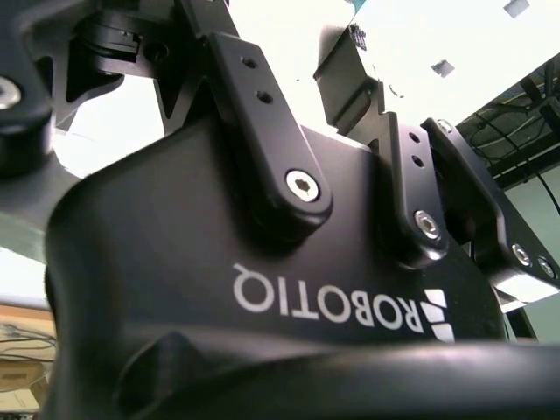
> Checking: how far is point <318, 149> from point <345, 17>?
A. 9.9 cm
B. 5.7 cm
A. 9.9 cm
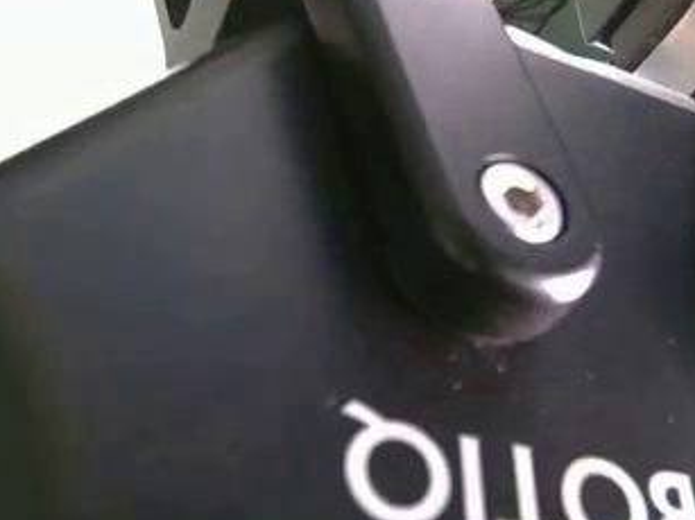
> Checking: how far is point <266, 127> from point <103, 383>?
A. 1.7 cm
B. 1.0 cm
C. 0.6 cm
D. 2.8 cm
D. 2.8 cm
